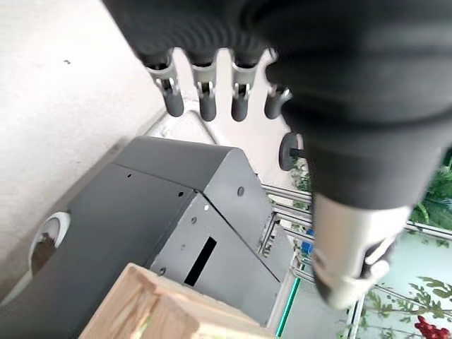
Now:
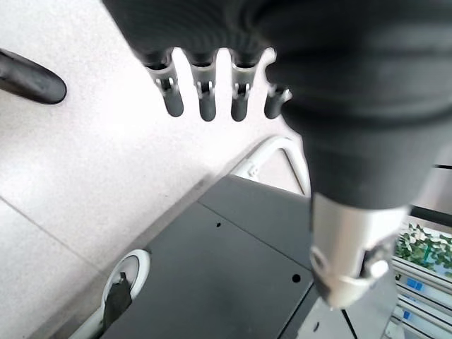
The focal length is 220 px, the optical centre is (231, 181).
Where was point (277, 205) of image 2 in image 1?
[174, 151]
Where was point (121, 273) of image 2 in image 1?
[44, 234]
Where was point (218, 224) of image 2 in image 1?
[129, 175]
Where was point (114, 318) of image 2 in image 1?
[41, 265]
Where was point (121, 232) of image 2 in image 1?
[36, 200]
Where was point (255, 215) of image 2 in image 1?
[158, 162]
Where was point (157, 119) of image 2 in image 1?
[52, 85]
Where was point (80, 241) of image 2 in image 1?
out of view
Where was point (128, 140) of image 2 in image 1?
[23, 108]
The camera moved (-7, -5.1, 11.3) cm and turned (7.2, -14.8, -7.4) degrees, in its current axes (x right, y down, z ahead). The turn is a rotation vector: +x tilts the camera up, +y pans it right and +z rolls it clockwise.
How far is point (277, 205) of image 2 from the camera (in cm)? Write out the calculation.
Same point in image 1: (174, 151)
Lens distortion: small
With the camera's turn undone = (174, 151) rotated by (-7.2, 14.8, 7.4) degrees = (235, 176)
Disparity in x = 235 − 277 = -42 px
Pixels from centre = 235 − 231 = 4 px
Depth = (focal length × move right − pixels from centre × move ahead) / disparity = (220 × (-7) − 4 × 11.3) / (-42) = (-1540 − 45.2) / (-42) = -1585.2 / (-42) = 37.7 cm
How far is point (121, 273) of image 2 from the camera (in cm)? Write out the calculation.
Same point in image 1: (44, 234)
Lens distortion: small
With the camera's turn undone = (44, 234) rotated by (-7.2, 14.8, 7.4) degrees = (116, 235)
Disparity in y = 235 − 273 = -38 px
Pixels from centre = 235 − 181 = 54 px
Depth = (focal length × move down − pixels from centre × move ahead) / disparity = (220 × (-5.1) − 54 × 11.3) / (-38) = (-1122 − 610.2) / (-38) = -1732.2 / (-38) = 45.6 cm
